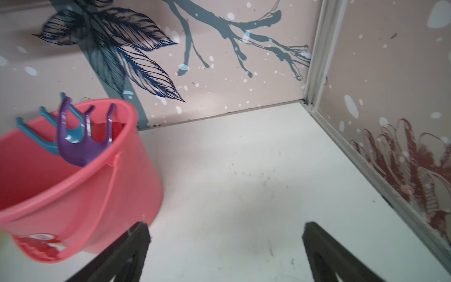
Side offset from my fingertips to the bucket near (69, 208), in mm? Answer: left by 172 millimetres
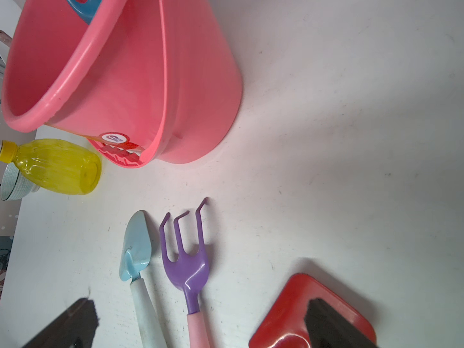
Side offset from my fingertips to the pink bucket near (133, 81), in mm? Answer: left by 47 millimetres
